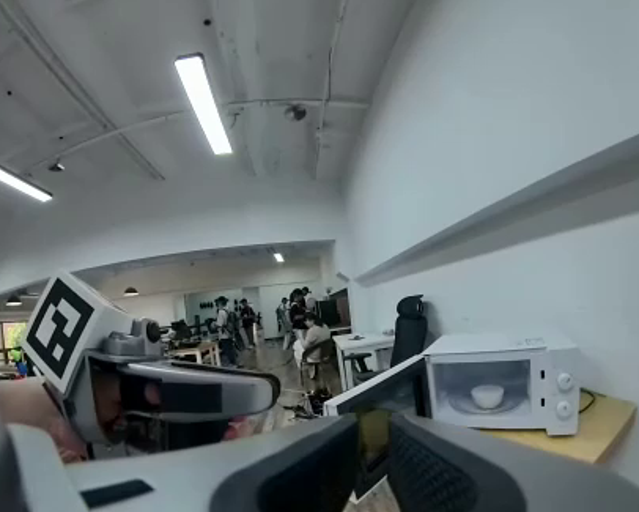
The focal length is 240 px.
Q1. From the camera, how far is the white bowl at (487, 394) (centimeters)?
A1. 51.1 cm from the camera.

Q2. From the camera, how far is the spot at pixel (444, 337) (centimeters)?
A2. 77.5 cm from the camera.

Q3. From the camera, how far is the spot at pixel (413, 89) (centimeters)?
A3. 137.1 cm from the camera.

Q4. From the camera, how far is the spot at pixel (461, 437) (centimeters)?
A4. 5.9 cm from the camera.

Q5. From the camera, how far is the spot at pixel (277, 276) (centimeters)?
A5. 472.3 cm from the camera.

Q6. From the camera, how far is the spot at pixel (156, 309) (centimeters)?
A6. 433.8 cm from the camera.

